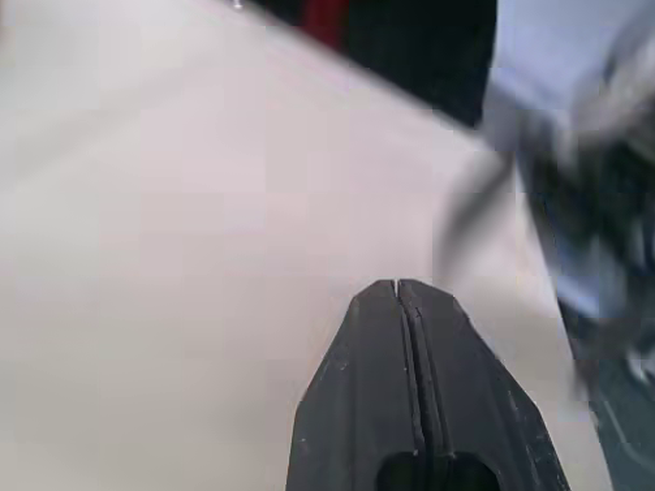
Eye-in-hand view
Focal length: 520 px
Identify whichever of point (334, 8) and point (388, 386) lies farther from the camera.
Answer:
Point (334, 8).
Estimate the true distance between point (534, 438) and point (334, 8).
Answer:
About 86.8 centimetres.
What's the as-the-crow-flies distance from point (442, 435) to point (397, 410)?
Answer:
About 0.6 centimetres.
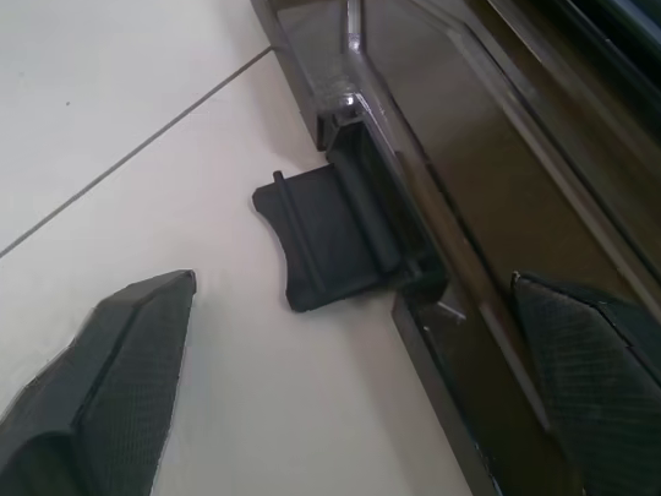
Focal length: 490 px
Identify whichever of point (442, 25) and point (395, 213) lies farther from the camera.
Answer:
Point (442, 25).
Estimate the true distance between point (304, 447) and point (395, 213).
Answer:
About 5.0 centimetres.
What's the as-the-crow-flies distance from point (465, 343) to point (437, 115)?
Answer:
About 5.7 centimetres.
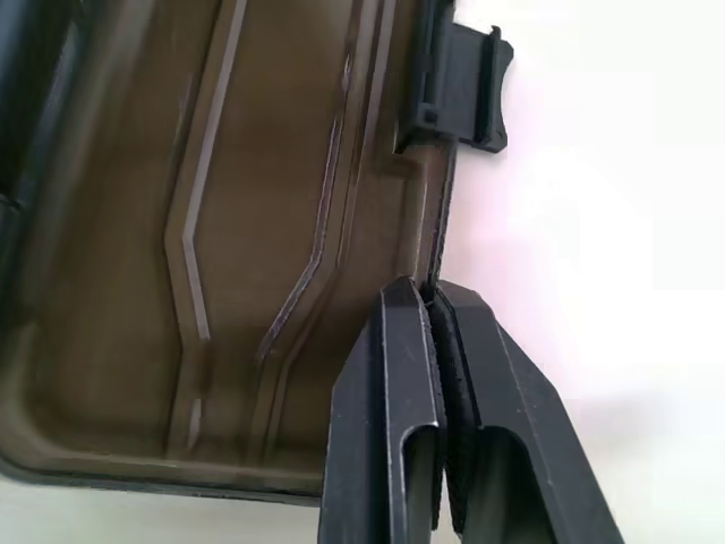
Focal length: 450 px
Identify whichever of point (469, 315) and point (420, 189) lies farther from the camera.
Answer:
Point (420, 189).
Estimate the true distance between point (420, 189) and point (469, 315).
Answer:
About 4.1 centimetres.
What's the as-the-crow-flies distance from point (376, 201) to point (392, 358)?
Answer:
About 4.8 centimetres.
